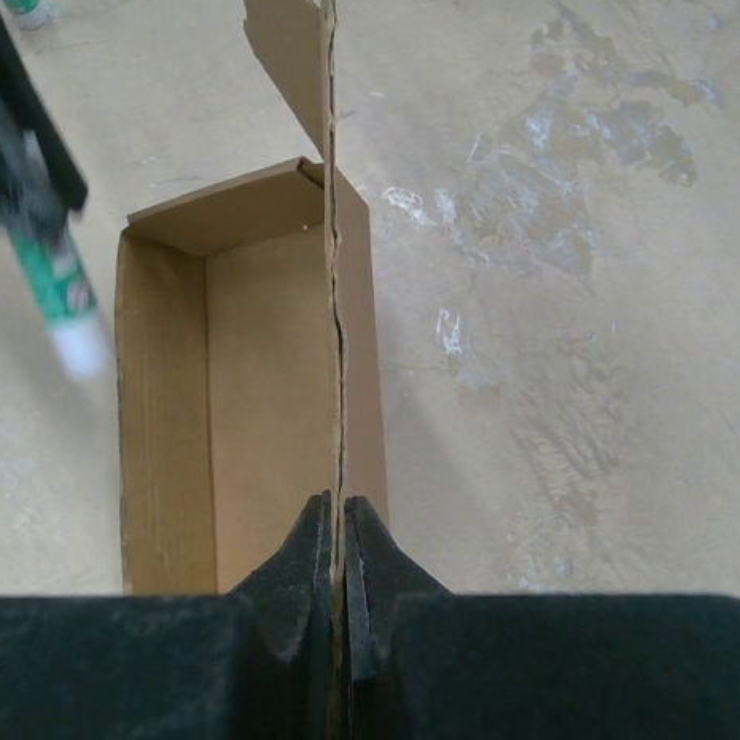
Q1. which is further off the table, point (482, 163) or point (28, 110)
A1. point (28, 110)

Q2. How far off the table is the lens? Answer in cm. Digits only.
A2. 33.4

